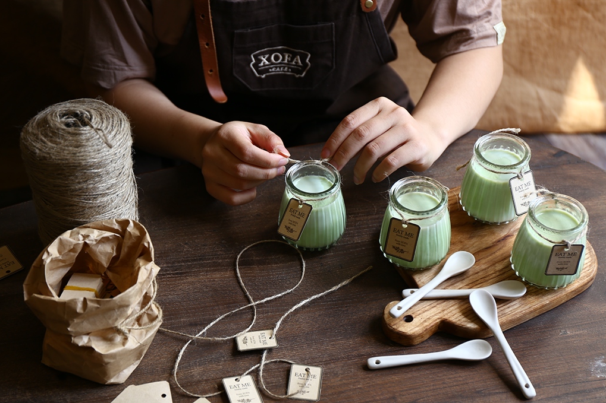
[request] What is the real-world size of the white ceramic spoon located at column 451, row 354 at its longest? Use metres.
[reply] 0.114 m, roughly.
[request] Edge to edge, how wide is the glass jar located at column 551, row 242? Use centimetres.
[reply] roughly 6.6 cm
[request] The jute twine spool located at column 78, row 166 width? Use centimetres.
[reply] It's about 12.1 cm across.
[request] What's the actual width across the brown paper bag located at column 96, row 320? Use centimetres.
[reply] Around 12.3 cm, I'd say.
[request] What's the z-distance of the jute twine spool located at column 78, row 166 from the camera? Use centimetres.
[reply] The depth is 77.0 cm.
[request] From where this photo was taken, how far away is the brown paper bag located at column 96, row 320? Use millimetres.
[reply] I'd say 717 mm.
